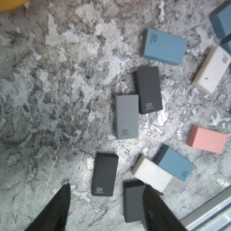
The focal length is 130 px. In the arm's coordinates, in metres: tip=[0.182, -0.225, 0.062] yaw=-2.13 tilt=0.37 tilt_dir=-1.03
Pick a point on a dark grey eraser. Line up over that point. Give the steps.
Dark grey eraser: pixel (133, 200)
Spot straight below the gripper: (97, 162)
Error right in the picture ≈ 0.016 m
Error up in the picture ≈ 0.004 m
Picture right, in the arm's axes = (cos(yaw), sin(yaw)) = (cos(-2.13), sin(-2.13)) = (-0.531, -0.848)
Picture up, in the arm's axes = (-sin(yaw), cos(yaw)) = (0.848, -0.531)
Move = error right × picture right + error up × picture up = 0.016 × (-0.531, -0.848) + 0.004 × (0.848, -0.531) = (-0.005, -0.016) m
Target = tip + move = (0.182, -0.225) + (-0.005, -0.016) = (0.177, -0.241) m
Length of the move = √((-0.005)² + (-0.016)²) = 0.017 m
Lined up before moving (within 0.02 m)? 0.017 < 0.02, so yes
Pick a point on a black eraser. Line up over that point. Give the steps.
Black eraser: pixel (104, 174)
Spot straight below the gripper: (97, 162)
Error right in the picture ≈ 0.008 m
Error up in the picture ≈ -0.014 m
Picture right, in the arm's axes = (cos(yaw), sin(yaw)) = (cos(-2.13), sin(-2.13)) = (-0.531, -0.848)
Picture up, in the arm's axes = (-sin(yaw), cos(yaw)) = (0.848, -0.531)
Move = error right × picture right + error up × picture up = 0.008 × (-0.531, -0.848) + (-0.014) × (0.848, -0.531) = (-0.016, 0.001) m
Target = tip + move = (0.182, -0.225) + (-0.016, 0.001) = (0.166, -0.224) m
Length of the move = √((-0.016)² + 0.001²) = 0.016 m
Lined up before moving (within 0.02 m)? 0.016 < 0.02, so yes
